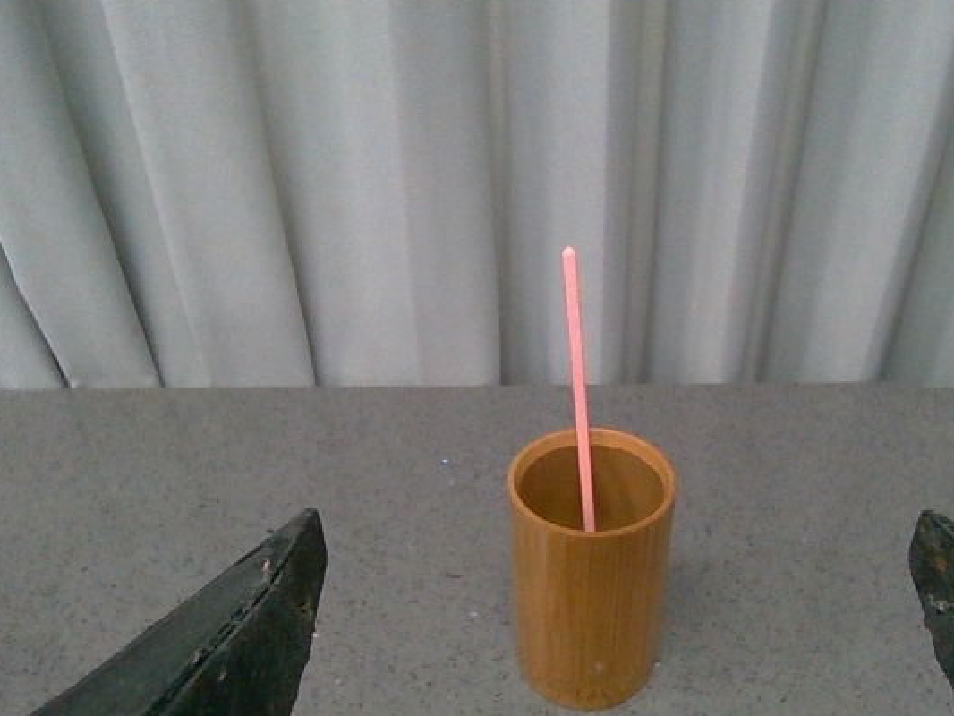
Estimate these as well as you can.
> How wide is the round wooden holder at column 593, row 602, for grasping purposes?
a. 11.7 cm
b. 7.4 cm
b.
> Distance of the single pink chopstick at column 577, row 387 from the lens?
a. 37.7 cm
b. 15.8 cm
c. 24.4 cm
a.
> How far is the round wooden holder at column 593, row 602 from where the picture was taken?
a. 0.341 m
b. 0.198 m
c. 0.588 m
a.
